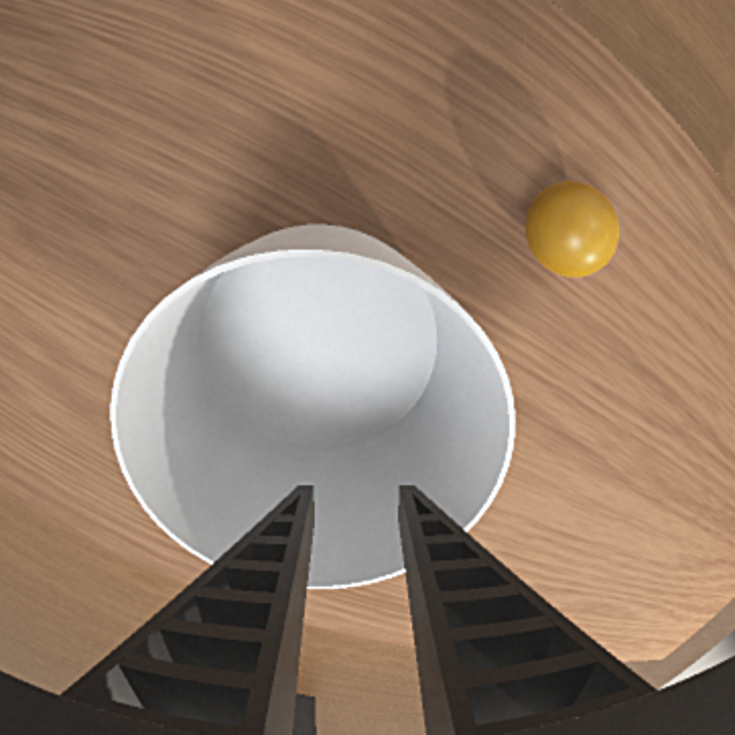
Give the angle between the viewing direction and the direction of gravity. 25 degrees
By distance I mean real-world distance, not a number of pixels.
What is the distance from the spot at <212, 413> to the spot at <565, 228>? 23.5 centimeters
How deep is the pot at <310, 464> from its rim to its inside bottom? 11.5 centimeters
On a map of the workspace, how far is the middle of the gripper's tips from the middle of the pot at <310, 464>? 3.3 centimeters
